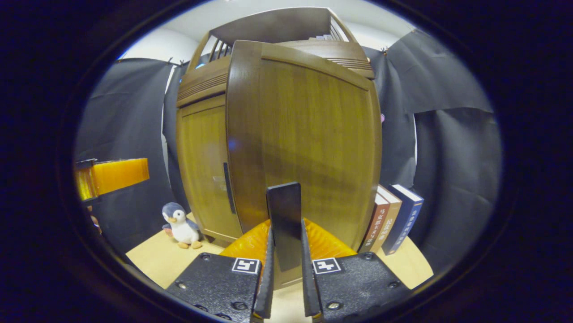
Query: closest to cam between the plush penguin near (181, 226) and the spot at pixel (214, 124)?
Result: The spot at pixel (214, 124)
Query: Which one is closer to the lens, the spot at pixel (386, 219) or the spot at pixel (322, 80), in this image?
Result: The spot at pixel (322, 80)
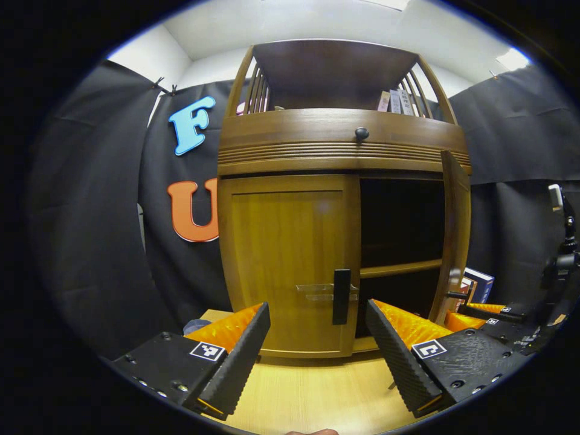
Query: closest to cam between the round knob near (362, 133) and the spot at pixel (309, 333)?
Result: The round knob near (362, 133)
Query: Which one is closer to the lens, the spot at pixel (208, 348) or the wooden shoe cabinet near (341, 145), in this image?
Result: The spot at pixel (208, 348)
